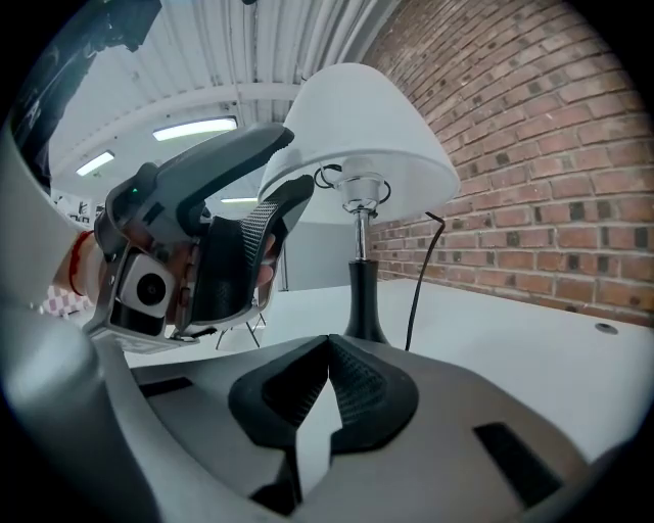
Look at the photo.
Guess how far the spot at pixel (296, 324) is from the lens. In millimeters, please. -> Approximately 316 mm
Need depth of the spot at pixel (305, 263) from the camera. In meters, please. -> Approximately 0.86 m
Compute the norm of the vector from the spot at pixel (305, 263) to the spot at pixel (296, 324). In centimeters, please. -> Approximately 56 cm
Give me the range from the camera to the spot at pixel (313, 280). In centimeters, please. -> Approximately 88 cm
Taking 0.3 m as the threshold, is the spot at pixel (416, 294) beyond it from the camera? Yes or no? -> No
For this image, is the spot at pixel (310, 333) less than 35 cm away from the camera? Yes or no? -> Yes
